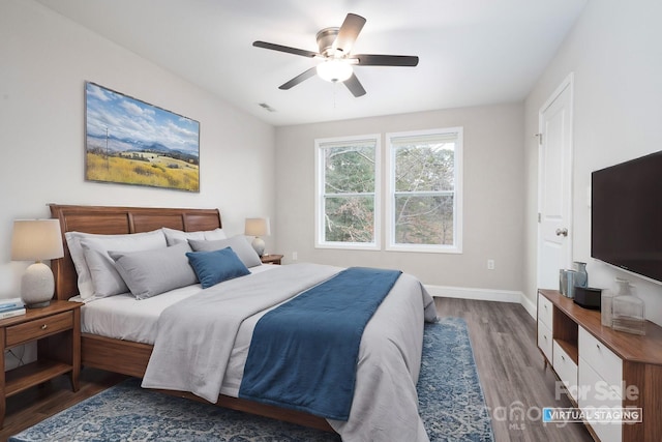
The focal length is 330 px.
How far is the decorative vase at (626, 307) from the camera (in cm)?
157.7
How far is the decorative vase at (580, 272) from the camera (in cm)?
220.9
